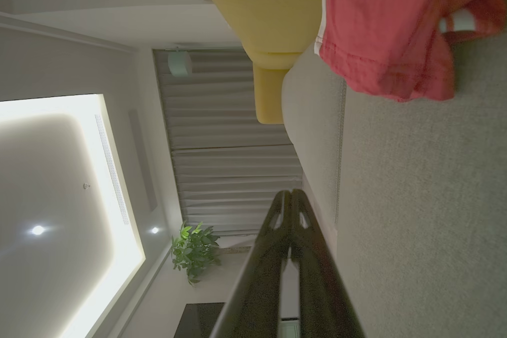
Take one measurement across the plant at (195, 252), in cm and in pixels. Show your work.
Physical size: about 58.6 cm
Endpoints: (173, 254), (215, 252)
Size in the image = sqrt((215 - 173)^2 + (254 - 252)^2) = 42 px
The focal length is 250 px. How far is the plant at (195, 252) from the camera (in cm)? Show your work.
Distance from the camera = focal length * physical size / size in the image = 250 * 58.6 / 42 = 348.8 cm
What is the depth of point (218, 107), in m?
3.64
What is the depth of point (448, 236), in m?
0.16
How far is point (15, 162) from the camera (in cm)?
158.4
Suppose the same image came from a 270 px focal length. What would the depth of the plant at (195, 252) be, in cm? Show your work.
Distance from the camera = focal length * physical size / size in the image = 270 * 58.6 / 42 = 376.7 cm
